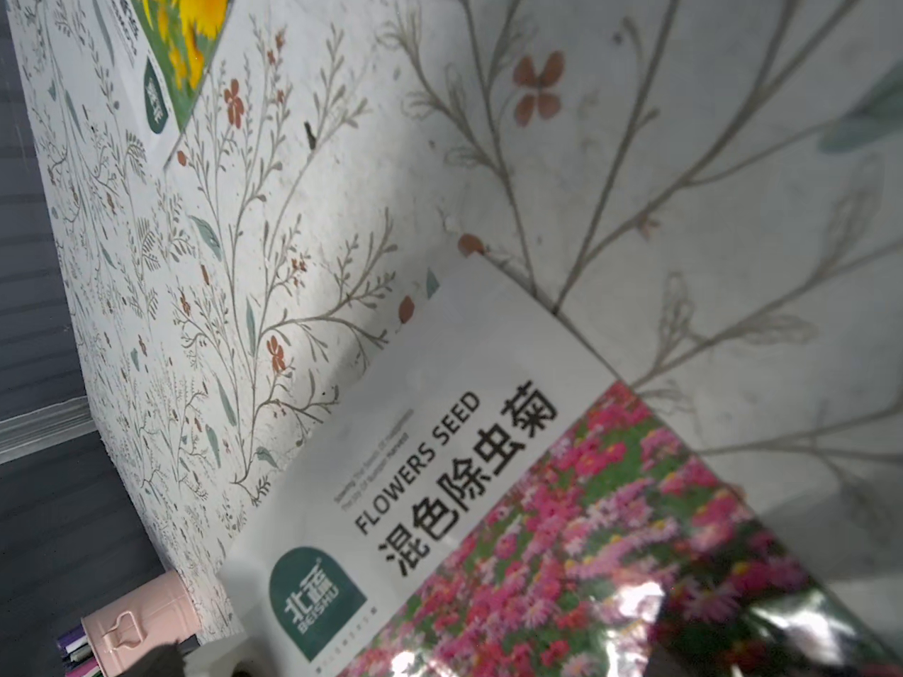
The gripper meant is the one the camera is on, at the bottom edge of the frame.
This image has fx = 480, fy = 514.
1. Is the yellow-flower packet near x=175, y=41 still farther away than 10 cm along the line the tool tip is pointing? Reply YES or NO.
YES
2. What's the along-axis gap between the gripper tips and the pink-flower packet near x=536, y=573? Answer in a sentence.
Along the gripper's pointing direction, the pink-flower packet near x=536, y=573 lies ahead of the fingertips by 2.2 cm.
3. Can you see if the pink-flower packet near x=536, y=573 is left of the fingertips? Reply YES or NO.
NO
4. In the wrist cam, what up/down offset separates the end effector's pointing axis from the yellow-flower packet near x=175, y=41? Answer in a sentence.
The gripper's vertical error to the yellow-flower packet near x=175, y=41, expressed in its own frame, is 12.2 cm up.
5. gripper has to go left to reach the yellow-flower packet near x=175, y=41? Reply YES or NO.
YES
